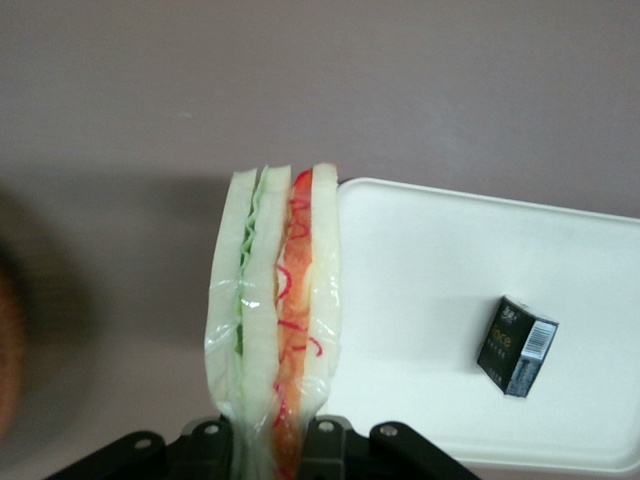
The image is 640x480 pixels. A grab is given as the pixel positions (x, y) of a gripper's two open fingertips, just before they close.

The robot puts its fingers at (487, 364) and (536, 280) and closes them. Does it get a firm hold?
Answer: No

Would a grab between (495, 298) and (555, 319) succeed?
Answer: Yes

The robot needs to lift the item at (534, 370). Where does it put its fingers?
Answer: [[483, 381], [531, 298]]

